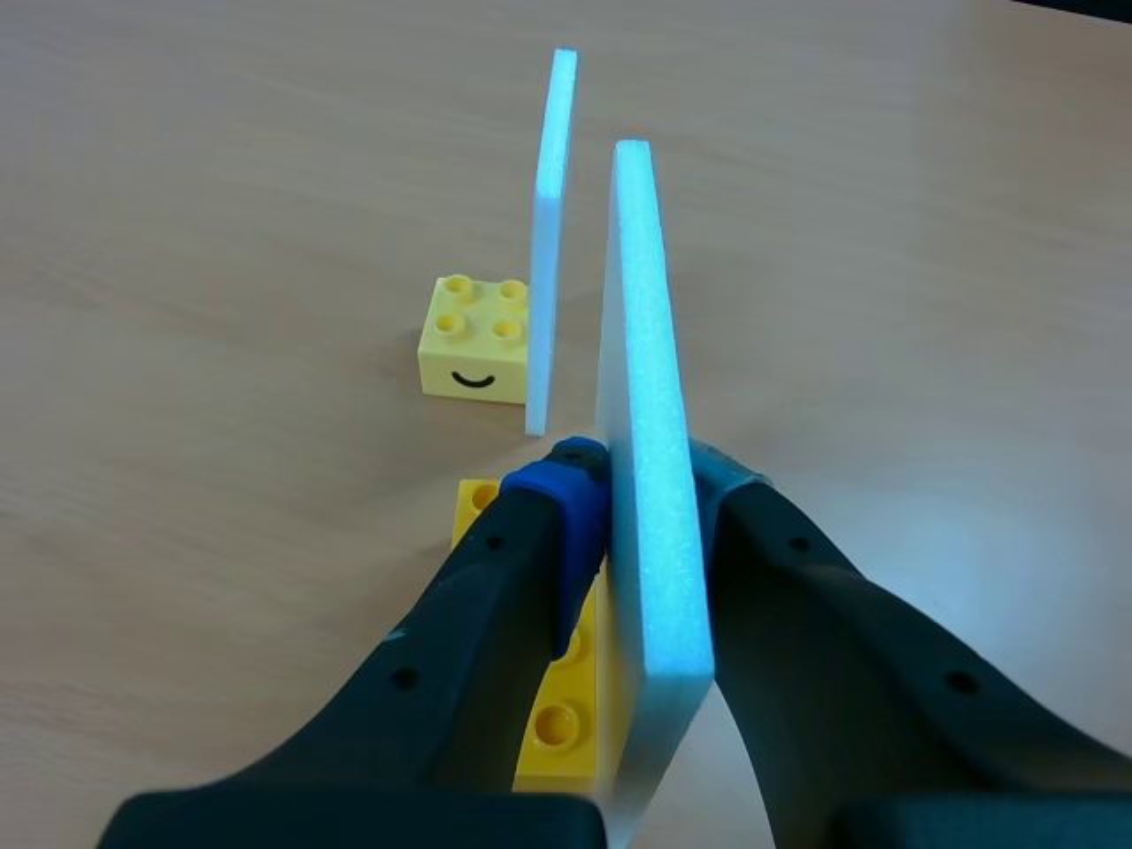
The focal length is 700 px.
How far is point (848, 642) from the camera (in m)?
0.07
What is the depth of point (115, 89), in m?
0.28
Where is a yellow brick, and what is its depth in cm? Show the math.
Pixel: (473, 336)
Endpoints: (469, 398), (479, 282)
Size in the image = sqrt((479 - 469)^2 + (398 - 282)^2) = 116 px
Real size ≈ 3.2 cm
Depth = focal length * real size / size in the image = 700 * 3.2 / 116 = 19.3 cm
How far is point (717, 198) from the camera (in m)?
0.27
